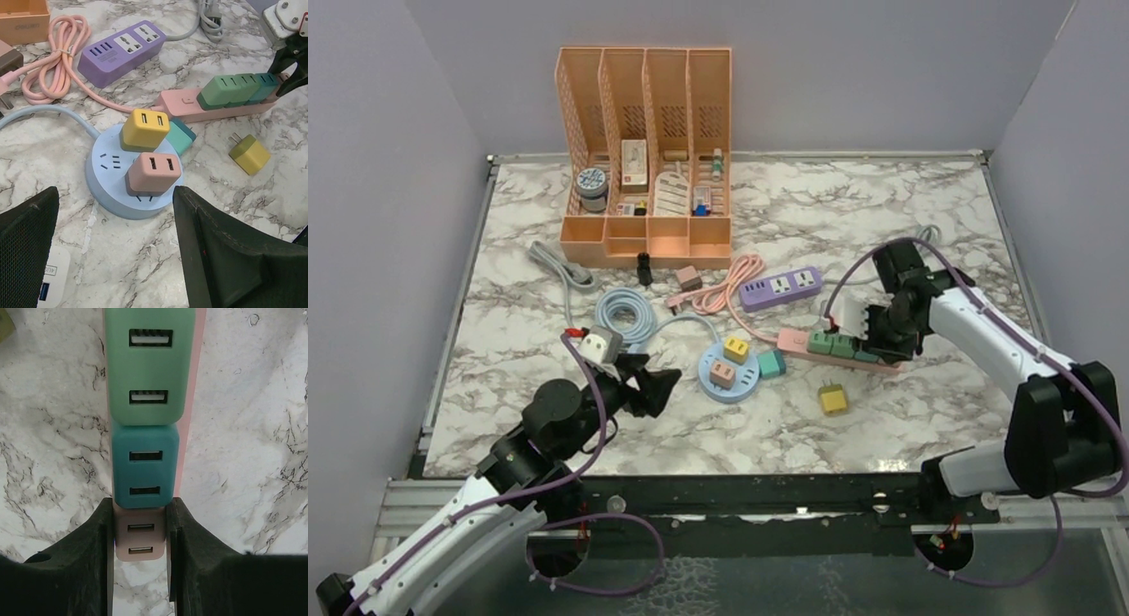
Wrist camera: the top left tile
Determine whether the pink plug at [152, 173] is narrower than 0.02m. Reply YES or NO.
NO
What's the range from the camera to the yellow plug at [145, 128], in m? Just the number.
0.276
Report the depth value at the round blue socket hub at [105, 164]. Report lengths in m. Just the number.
0.292
